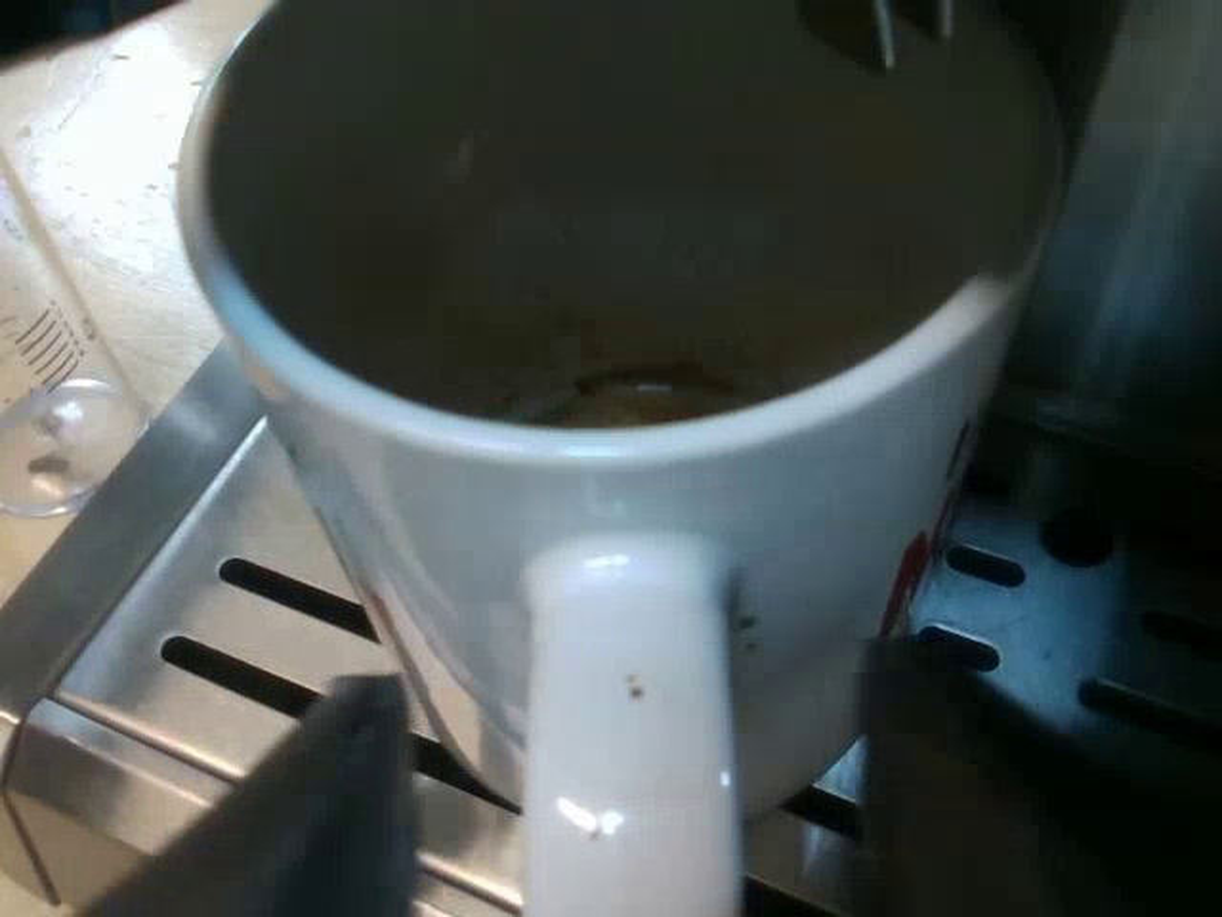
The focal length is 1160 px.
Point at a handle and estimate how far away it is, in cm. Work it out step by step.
Position in the image: (631, 763)
Edges: (529, 725), (730, 725)
Size in pixels = 730 − 529 = 201 px
True size ≈ 1.6 cm
Distance = focal length × true size ÷ size in pixels = 1160 × 1.6 ÷ 201 = 9.2 cm
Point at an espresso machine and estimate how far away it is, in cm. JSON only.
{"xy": [172, 640], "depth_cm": 19.1}
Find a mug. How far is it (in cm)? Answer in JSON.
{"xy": [566, 476], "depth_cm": 9.4}
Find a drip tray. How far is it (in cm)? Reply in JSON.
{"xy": [239, 619], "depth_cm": 19.2}
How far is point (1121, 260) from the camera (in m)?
0.165
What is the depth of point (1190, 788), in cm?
17.2
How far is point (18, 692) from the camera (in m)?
0.187
